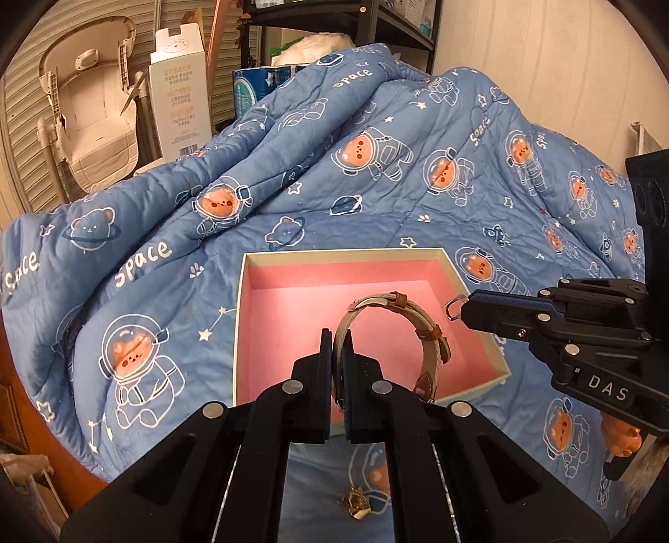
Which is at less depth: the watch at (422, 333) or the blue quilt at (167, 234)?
the watch
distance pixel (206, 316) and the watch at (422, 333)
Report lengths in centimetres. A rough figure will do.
around 19 cm
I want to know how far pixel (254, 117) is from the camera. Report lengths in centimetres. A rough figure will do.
around 36 cm
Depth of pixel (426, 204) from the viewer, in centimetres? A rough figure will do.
around 38 cm
